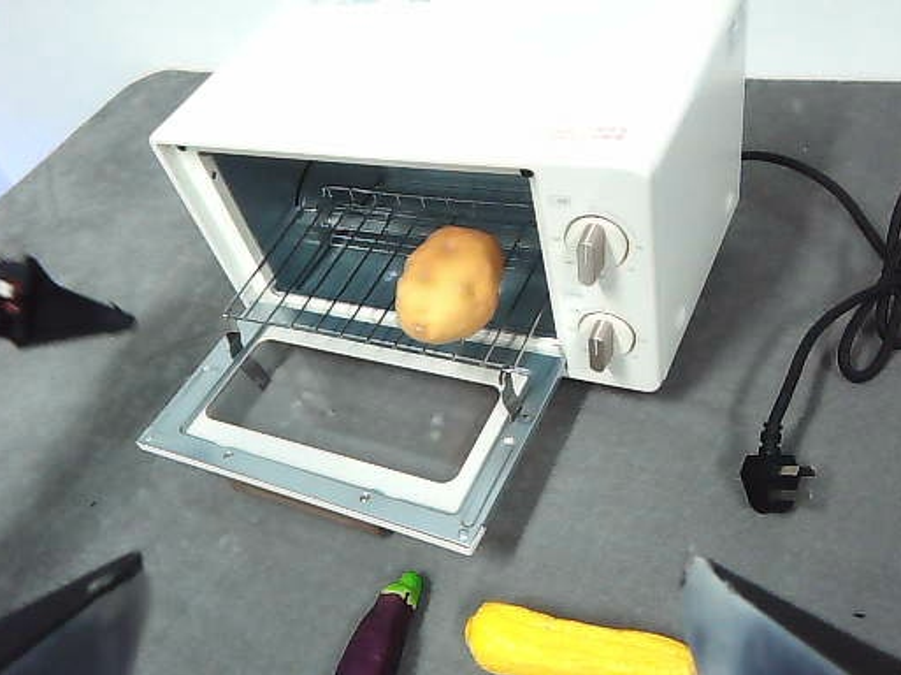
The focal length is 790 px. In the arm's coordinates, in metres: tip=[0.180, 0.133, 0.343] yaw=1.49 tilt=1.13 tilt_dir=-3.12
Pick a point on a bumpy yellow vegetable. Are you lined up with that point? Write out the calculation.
Bumpy yellow vegetable: pixel (529, 645)
Where the gripper would land, going straight down: below the image
Error right in the image ≈ 0.005 m
Error up in the image ≈ 0.133 m
Image right, in the arm's axes = (cos(yaw), sin(yaw)) = (cos(1.49), sin(1.49)) = (0.081, 0.997)
Image up, in the arm's axes = (-sin(yaw), cos(yaw)) = (-0.997, 0.081)
Move = error right · image right + error up · image up = 0.005 · (0.081, 0.997) + 0.133 · (-0.997, 0.081) = (-0.132, 0.016) m
Goal = tip + move = (0.180, 0.133) + (-0.132, 0.016) = (0.048, 0.149) m
Distance to move = √((-0.132)² + 0.016²) = 0.133 m
Lined up (within 0.02 m)? 0.133 ≥ 0.02, so no
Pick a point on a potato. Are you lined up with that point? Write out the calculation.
Potato: pixel (446, 294)
Where the gripper would land, going straight down: below the image
Error right in the image ≈ -0.020 m
Error up in the image ≈ 0.319 m
Image right, in the arm's axes = (cos(yaw), sin(yaw)) = (cos(1.49), sin(1.49)) = (0.081, 0.997)
Image up, in the arm's axes = (-sin(yaw), cos(yaw)) = (-0.997, 0.081)
Move = error right · image right + error up · image up = -0.020 · (0.081, 0.997) + 0.319 · (-0.997, 0.081) = (-0.320, 0.006) m
Goal = tip + move = (0.180, 0.133) + (-0.320, 0.006) = (-0.140, 0.139) m
Distance to move = √((-0.320)² + 0.006²) = 0.320 m
Lined up (within 0.02 m)? 0.320 ≥ 0.02, so no
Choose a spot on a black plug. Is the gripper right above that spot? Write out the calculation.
Black plug: pixel (771, 473)
Where the gripper would land, going straight down: below the image
Error right in the image ≈ 0.155 m
Error up in the image ≈ 0.224 m
Image right, in the arm's axes = (cos(yaw), sin(yaw)) = (cos(1.49), sin(1.49)) = (0.081, 0.997)
Image up, in the arm's axes = (-sin(yaw), cos(yaw)) = (-0.997, 0.081)
Move = error right · image right + error up · image up = 0.155 · (0.081, 0.997) + 0.224 · (-0.997, 0.081) = (-0.211, 0.173) m
Goal = tip + move = (0.180, 0.133) + (-0.211, 0.173) = (-0.031, 0.306) m
Distance to move = √((-0.211)² + 0.173²) = 0.273 m
Lined up (within 0.02 m)? 0.273 ≥ 0.02, so no
